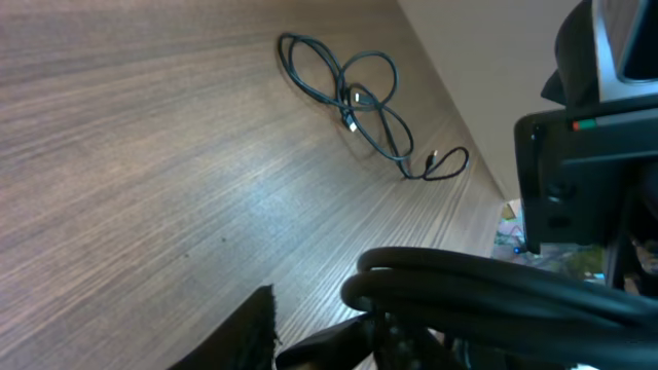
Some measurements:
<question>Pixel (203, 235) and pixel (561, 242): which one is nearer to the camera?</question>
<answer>pixel (561, 242)</answer>
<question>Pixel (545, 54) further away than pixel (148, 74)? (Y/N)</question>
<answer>Y</answer>
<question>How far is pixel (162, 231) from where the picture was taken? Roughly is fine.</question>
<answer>0.27 m</answer>
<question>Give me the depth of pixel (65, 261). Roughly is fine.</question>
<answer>0.22 m</answer>
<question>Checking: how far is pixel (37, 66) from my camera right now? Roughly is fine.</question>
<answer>0.25 m</answer>
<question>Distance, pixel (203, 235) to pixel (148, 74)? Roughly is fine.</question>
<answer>0.16 m</answer>
